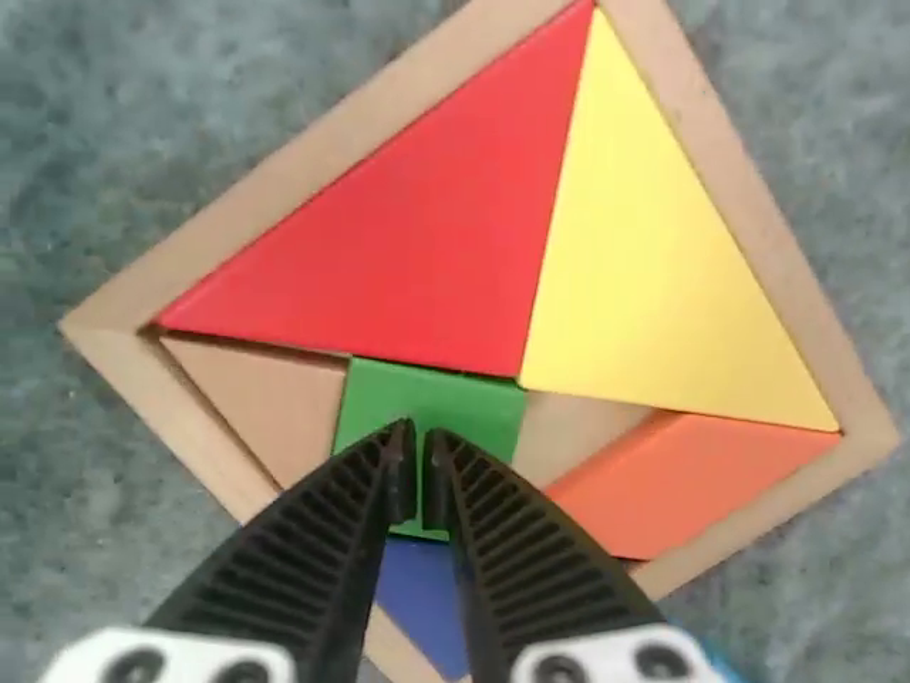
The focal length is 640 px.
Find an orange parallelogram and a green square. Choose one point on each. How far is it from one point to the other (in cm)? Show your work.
Orange parallelogram: pixel (683, 478), depth: about 13.4 cm
Green square: pixel (434, 407), depth: about 12.4 cm
Gap in the image plane: about 5.4 cm
Depth gap = 13.4 - 12.4 = 1.0 cm
Distance = sqrt(gap in the image plane^2 + depth gap^2) = sqrt(5.4^2 + 1.0^2) = 5.5 cm
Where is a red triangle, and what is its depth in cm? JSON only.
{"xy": [411, 241], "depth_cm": 11.6}
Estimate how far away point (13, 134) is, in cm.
11.5
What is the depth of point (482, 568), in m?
0.09
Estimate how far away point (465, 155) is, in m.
0.11
